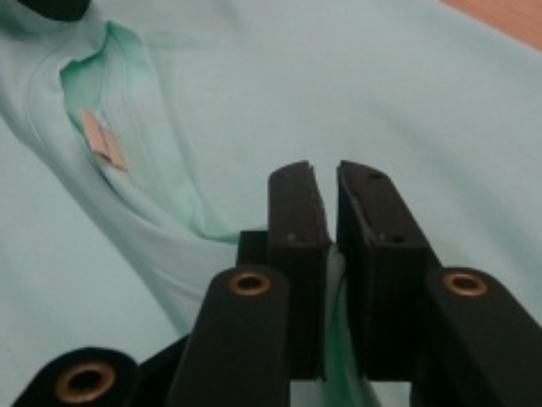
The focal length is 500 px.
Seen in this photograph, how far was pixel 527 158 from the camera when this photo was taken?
150mm

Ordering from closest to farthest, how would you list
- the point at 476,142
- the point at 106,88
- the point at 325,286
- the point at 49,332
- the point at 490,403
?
the point at 490,403
the point at 325,286
the point at 49,332
the point at 476,142
the point at 106,88

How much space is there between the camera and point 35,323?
134 millimetres

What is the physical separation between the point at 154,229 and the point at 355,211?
0.07 m

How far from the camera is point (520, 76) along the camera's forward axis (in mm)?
170

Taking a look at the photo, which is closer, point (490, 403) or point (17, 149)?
point (490, 403)

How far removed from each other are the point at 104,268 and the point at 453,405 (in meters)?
0.10

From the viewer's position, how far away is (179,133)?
0.541ft

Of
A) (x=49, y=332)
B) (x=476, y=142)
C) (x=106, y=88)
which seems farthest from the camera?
(x=106, y=88)

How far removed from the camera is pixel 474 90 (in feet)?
0.55

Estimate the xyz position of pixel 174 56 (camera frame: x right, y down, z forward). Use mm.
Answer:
(-37, -56, 187)

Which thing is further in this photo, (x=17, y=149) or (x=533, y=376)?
(x=17, y=149)

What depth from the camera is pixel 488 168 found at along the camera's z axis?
150mm

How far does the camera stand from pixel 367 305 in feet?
0.25

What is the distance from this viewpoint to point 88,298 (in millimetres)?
137

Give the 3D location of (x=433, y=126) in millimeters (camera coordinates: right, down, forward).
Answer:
(53, -25, 160)

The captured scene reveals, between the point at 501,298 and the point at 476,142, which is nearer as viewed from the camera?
the point at 501,298

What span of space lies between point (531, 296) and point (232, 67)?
0.12 m

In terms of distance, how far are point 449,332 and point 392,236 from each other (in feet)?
0.06

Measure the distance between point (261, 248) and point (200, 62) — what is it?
0.390 ft

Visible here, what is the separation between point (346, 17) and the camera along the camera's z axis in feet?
0.64

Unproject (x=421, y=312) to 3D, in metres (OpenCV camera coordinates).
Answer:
(0.022, 0.016, 0.072)

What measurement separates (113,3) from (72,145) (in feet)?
0.26
